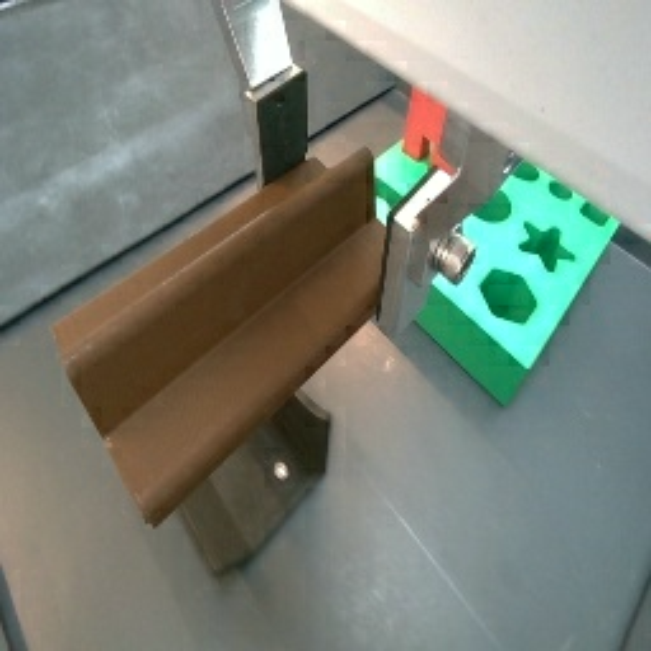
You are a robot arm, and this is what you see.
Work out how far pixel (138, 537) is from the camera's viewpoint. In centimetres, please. Looks like 30.2 centimetres.
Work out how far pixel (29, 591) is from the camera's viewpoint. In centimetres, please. Looks like 28.2 centimetres.
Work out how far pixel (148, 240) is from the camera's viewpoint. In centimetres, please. Looks like 45.3 centimetres.
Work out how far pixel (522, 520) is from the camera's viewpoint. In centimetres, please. Looks like 31.8 centimetres.
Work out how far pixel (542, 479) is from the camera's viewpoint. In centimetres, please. Looks like 33.5 centimetres.
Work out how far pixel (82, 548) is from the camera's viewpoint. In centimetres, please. Looks like 29.7 centimetres.
